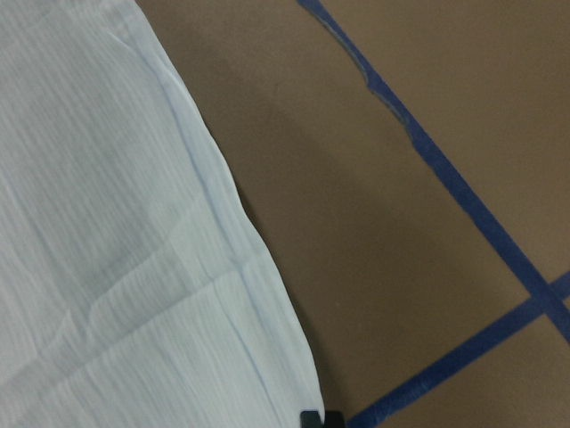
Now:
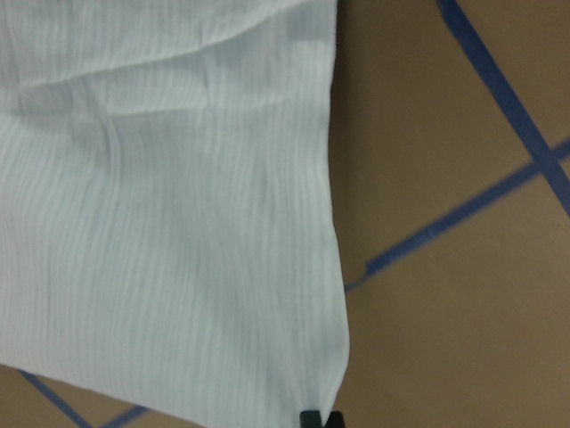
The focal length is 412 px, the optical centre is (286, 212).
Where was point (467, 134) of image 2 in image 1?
[455, 268]
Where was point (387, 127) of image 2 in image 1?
[368, 257]
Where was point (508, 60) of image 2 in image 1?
[488, 193]
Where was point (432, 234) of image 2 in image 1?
[427, 389]
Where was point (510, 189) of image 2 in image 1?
[514, 334]
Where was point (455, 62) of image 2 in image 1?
[434, 194]
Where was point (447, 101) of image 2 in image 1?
[430, 232]
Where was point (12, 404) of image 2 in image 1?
out of view
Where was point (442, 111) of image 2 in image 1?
[425, 243]
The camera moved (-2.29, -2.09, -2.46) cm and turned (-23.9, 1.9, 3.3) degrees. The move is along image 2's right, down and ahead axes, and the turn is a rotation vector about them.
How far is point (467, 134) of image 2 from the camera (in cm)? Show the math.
Same point in image 1: (455, 268)
Lens distortion: small
Without the rotation = (455, 268) rotated by (23.9, -1.9, -3.3) degrees = (443, 83)
Shift in y = 83 - 134 = -51 px
Pixels from centre = 83 - 212 = -129 px
Depth = (focal length × move down - pixels from centre × move ahead) / shift = (412 × (-2.09) - (-129) × (-2.46)) / (-51) = (-861.08 - 317.34) / (-51) = -1178.42 / (-51) = 23.1 cm
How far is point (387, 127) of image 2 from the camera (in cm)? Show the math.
Same point in image 1: (368, 257)
Lens distortion: small
Without the rotation = (368, 257) rotated by (23.9, -1.9, -3.3) degrees = (354, 76)
Shift in y = 76 - 127 = -51 px
Pixels from centre = 76 - 212 = -136 px
Depth = (focal length × move down - pixels from centre × move ahead) / shift = (412 × (-2.09) - (-136) × (-2.46)) / (-51) = (-861.08 - 334.56) / (-51) = -1195.64 / (-51) = 23.4 cm
